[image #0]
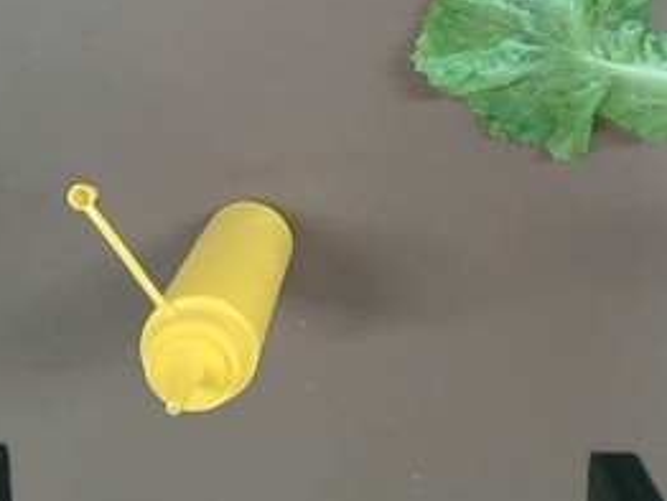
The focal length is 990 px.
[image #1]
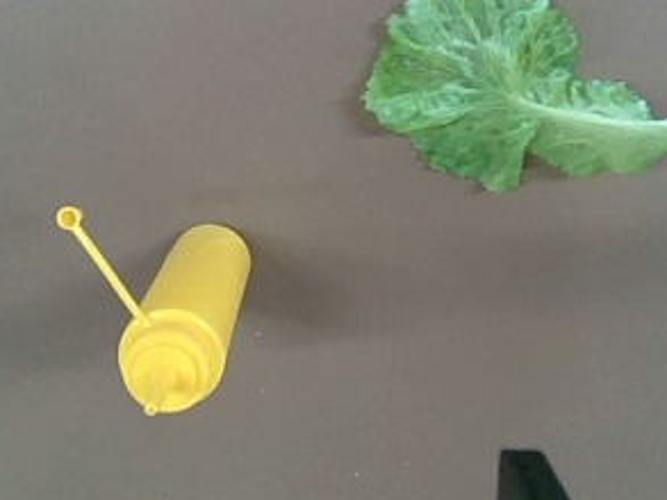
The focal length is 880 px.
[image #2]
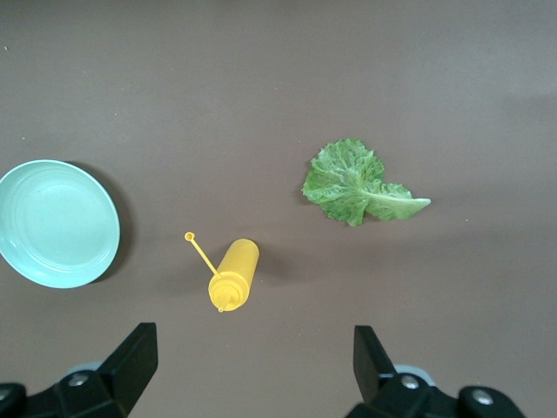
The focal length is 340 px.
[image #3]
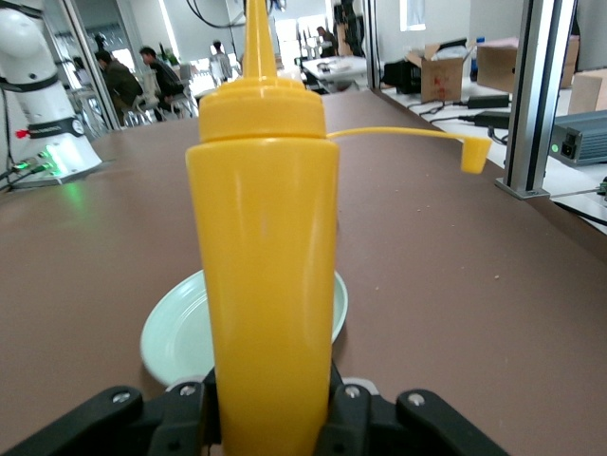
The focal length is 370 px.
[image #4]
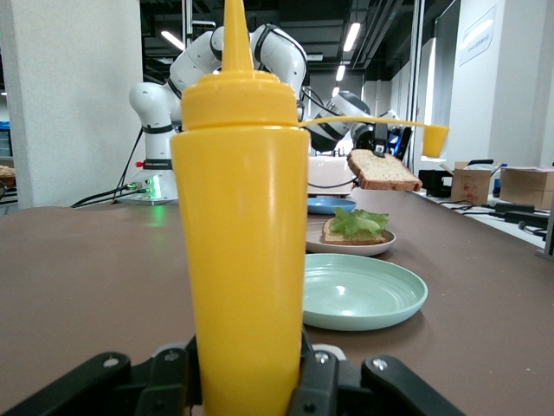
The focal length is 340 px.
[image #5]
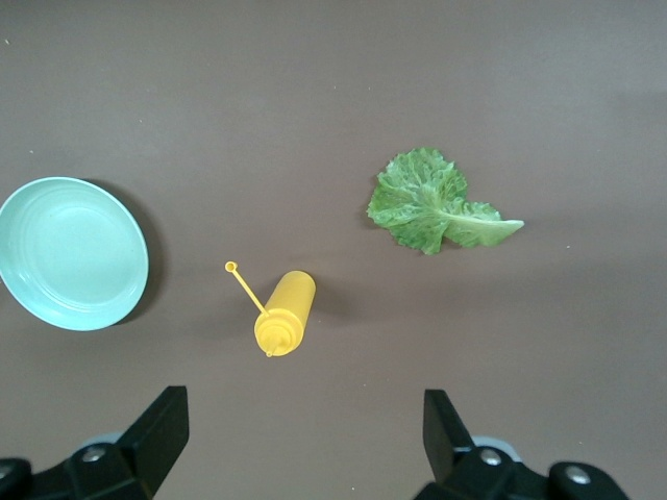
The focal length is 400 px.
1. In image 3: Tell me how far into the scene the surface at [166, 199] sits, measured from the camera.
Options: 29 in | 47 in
29 in
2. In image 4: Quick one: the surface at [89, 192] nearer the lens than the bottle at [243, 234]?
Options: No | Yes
No
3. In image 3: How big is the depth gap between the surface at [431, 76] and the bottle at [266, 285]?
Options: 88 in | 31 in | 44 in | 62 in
44 in
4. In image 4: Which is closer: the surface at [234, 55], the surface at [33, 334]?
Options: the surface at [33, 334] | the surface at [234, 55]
the surface at [234, 55]
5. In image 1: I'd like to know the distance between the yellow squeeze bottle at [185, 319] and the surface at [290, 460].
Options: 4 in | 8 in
8 in
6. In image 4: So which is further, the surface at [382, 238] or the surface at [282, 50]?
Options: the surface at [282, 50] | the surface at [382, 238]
the surface at [282, 50]
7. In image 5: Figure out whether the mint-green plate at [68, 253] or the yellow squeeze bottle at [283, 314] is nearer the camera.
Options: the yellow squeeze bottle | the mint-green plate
the yellow squeeze bottle
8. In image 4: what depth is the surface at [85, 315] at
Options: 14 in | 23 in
14 in
